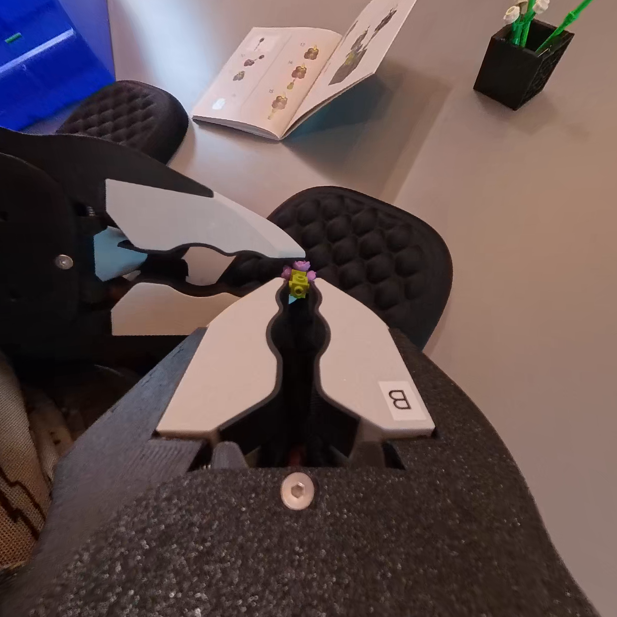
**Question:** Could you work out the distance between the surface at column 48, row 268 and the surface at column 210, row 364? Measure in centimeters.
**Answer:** 8.4 centimeters

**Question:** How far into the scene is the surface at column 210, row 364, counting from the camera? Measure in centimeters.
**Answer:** 8.0 centimeters

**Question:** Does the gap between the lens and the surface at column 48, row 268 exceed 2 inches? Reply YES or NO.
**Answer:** YES

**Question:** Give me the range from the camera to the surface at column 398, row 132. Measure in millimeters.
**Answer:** 201 millimeters

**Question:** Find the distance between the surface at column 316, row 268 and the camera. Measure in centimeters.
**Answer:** 16.4 centimeters

